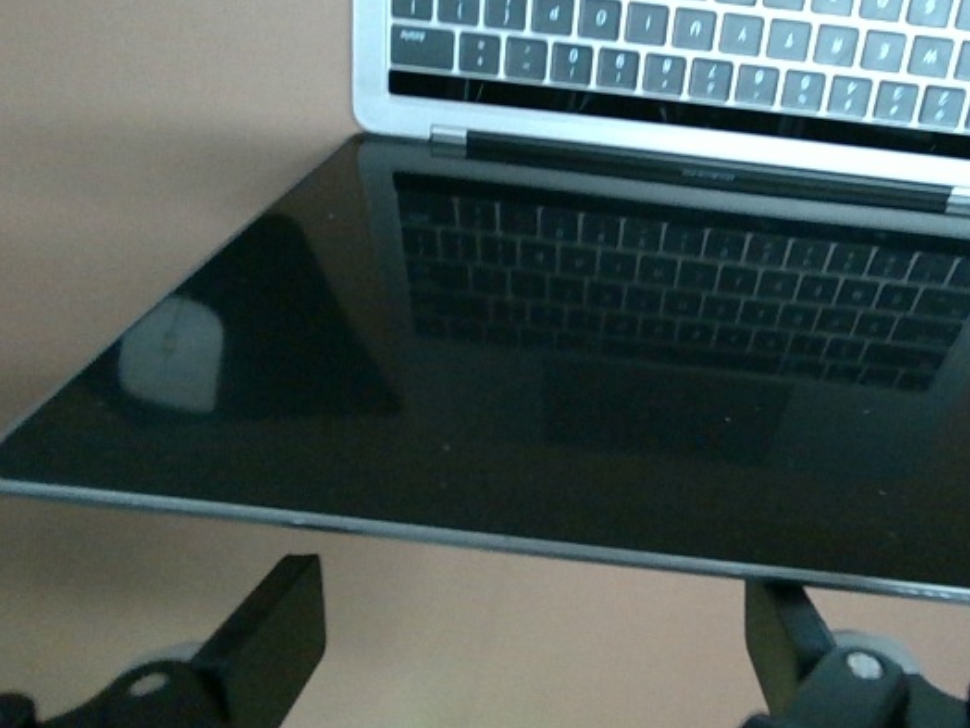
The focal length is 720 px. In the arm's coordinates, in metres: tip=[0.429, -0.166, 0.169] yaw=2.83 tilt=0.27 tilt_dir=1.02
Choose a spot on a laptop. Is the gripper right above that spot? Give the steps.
Laptop: pixel (876, 17)
Spot straight below the gripper: (583, 302)
Error right in the picture: about 0.117 m
Error up in the picture: about 0.119 m
Picture right, in the arm's axes = (cos(yaw), sin(yaw)) = (cos(2.83), sin(2.83)) = (-0.952, 0.307)
Picture up, in the arm's axes = (-sin(yaw), cos(yaw)) = (-0.307, -0.952)
Move = error right * picture right + error up * picture up = 0.117 * (-0.952, 0.307) + 0.119 * (-0.307, -0.952) = (-0.148, -0.077) m
New position = tip + move = (0.429, -0.166) + (-0.148, -0.077) = (0.281, -0.243) m
Length of the move = sqrt((-0.148)^2 + (-0.077)^2) = 0.167 m
Lined up (within 0.02 m)? 0.167 >= 0.02, so no
